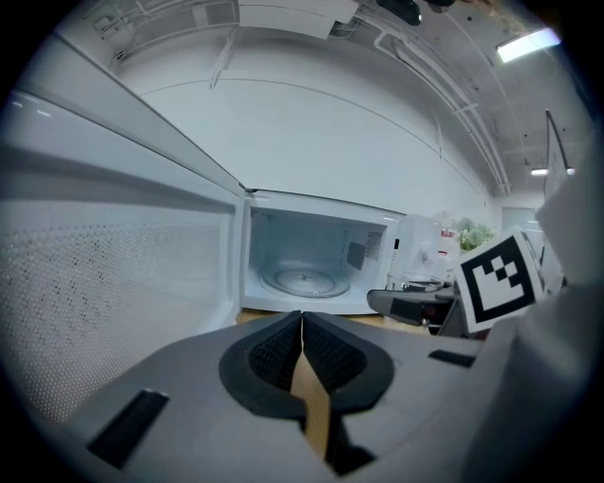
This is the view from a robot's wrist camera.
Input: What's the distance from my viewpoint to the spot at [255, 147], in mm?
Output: 660 mm
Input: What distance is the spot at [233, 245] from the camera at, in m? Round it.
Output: 0.21 m
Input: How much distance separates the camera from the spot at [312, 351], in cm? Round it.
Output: 9 cm
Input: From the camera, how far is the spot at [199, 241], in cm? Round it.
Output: 13 cm
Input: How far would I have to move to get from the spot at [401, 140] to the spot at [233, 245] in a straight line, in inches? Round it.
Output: 68 in
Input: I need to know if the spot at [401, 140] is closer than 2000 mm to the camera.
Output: yes
